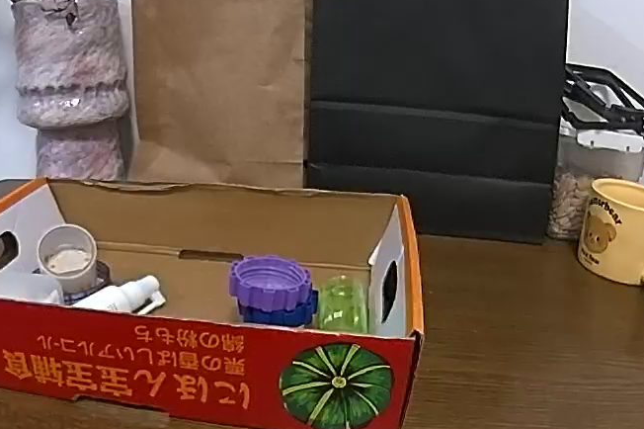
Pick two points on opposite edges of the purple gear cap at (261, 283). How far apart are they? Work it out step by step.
Actual size ≈ 5.3 cm
Opposite edges: (228, 283), (311, 283)
Size in the image = 311 - 228 = 83 px
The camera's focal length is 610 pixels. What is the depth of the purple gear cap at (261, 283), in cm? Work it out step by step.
Distance = focal length * actual size / size in the image = 610 * 5.3 / 83 = 39.0 cm
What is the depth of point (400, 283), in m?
0.367
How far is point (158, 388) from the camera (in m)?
0.331
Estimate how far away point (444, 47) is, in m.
0.524
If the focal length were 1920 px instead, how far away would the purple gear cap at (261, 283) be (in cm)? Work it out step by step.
Distance = focal length * actual size / size in the image = 1920 * 5.3 / 83 = 122.6 cm
